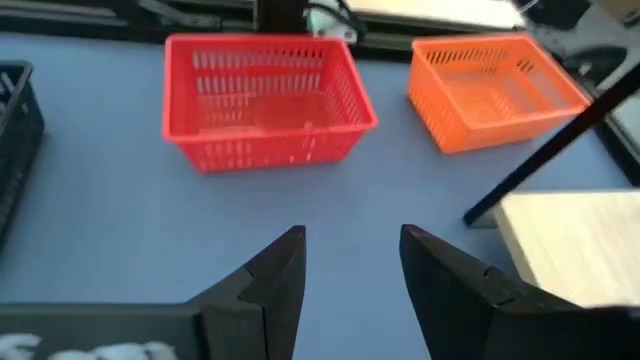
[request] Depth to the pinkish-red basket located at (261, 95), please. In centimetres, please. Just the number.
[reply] 30.5
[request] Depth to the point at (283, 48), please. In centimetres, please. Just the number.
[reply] 28.1
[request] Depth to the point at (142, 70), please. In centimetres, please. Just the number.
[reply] 30.0
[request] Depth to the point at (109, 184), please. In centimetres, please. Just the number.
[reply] 23.4
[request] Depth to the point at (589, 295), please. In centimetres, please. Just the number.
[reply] 20.4
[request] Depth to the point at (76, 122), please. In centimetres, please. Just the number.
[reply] 25.7
